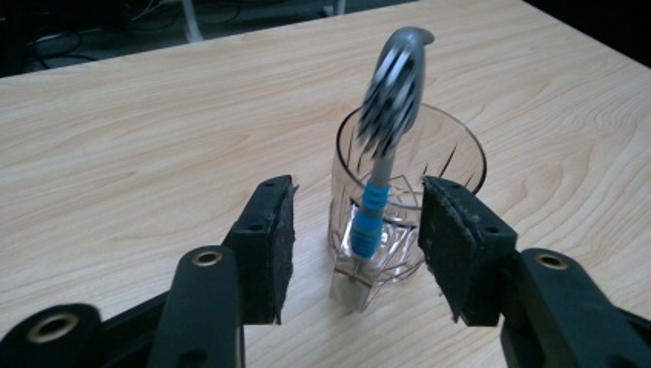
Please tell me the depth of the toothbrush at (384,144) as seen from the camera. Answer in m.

0.084 meters

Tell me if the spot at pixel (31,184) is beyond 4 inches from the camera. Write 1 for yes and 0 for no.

1

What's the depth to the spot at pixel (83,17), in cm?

146.2 centimeters

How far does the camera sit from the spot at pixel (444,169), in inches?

8.3 inches

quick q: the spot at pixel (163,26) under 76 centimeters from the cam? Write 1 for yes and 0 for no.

0

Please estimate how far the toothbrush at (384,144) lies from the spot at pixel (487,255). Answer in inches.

1.4 inches

